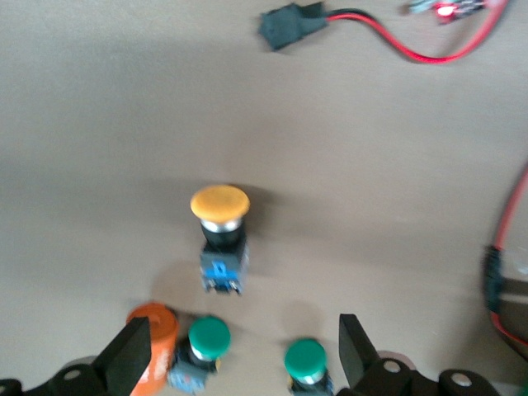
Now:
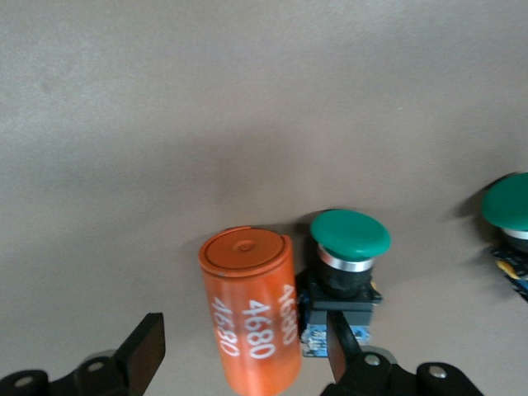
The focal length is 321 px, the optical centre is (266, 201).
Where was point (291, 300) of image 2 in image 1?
[165, 360]
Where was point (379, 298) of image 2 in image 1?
[216, 372]
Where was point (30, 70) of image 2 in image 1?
[72, 198]
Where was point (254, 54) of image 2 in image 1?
[191, 236]
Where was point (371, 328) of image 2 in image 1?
[217, 378]
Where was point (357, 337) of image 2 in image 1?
[197, 386]
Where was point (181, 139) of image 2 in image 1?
[140, 256]
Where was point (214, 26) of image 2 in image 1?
[174, 218]
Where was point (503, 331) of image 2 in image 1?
out of view
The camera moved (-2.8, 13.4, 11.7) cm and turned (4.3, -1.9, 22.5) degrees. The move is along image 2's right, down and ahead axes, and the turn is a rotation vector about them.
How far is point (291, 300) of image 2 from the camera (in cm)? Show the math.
Same point in image 1: (165, 360)
Lens distortion: small
Without the rotation = (165, 360) rotated by (-4.3, 1.9, -22.5) degrees = (248, 416)
Parallax in y = 416 - 300 = 116 px
Pixels from centre = 416 - 201 = 215 px
Depth = (focal length * move down - pixels from centre * move ahead) / parallax = (321 * 13.4 - 215 * 11.7) / 116 = (4301.4 - 2515.5) / 116 = 1785.9 / 116 = 15.4 cm
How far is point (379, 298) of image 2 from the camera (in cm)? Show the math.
Same point in image 1: (216, 372)
Lens distortion: small
Without the rotation = (216, 372) rotated by (-4.3, 1.9, -22.5) degrees = (302, 408)
Parallax in y = 408 - 298 = 110 px
Pixels from centre = 408 - 201 = 207 px
Depth = (focal length * move down - pixels from centre * move ahead) / parallax = (321 * 13.4 - 207 * 11.7) / 110 = (4301.4 - 2421.9) / 110 = 1879.5 / 110 = 17.1 cm
